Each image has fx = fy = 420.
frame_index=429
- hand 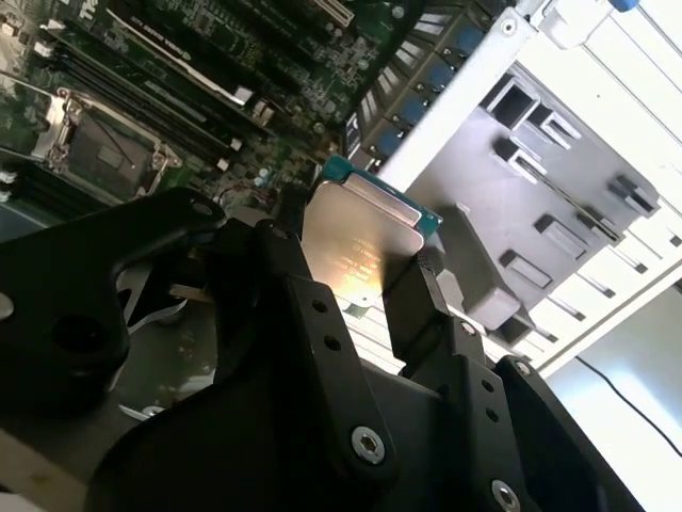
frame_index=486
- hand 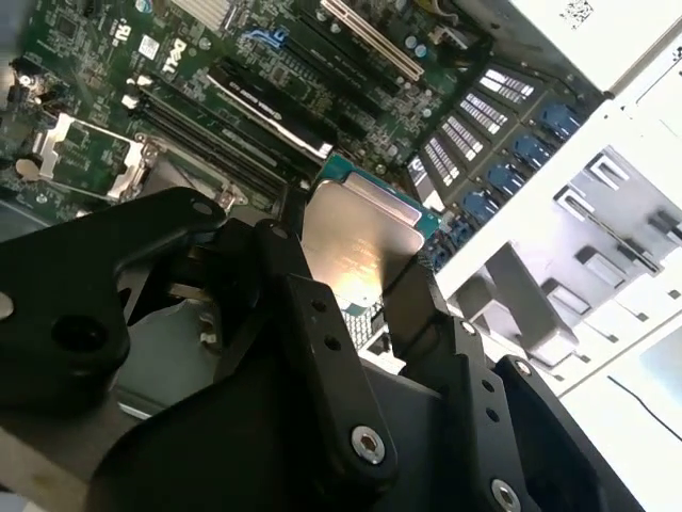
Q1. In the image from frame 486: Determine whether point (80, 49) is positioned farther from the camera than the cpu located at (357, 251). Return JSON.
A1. {"answer": true}

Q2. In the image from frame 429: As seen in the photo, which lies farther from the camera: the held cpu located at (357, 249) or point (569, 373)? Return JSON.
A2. {"answer": "point (569, 373)"}

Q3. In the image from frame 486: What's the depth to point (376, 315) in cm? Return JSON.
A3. {"answer_cm": 27.6}

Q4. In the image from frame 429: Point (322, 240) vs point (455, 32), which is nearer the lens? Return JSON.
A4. {"answer": "point (322, 240)"}

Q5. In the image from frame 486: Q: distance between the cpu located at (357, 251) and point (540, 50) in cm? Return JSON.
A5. {"answer_cm": 14.7}

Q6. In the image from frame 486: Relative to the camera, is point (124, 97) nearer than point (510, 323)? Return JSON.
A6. {"answer": true}

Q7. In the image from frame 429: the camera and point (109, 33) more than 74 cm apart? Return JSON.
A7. {"answer": false}

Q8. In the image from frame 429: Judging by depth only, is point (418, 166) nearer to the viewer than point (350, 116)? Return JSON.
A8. {"answer": true}

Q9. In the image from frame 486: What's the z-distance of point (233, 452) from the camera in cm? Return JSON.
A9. {"answer_cm": 6.2}

